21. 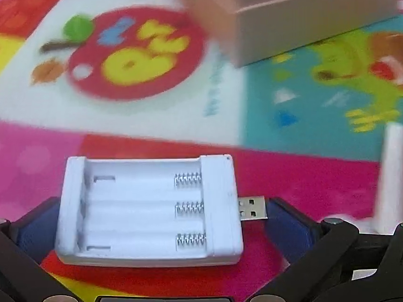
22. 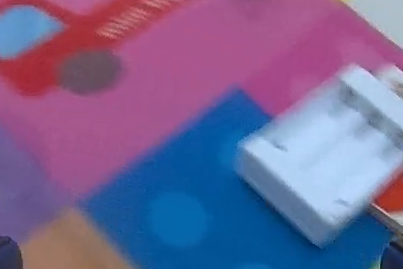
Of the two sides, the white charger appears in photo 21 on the left.
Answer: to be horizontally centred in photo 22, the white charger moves left.
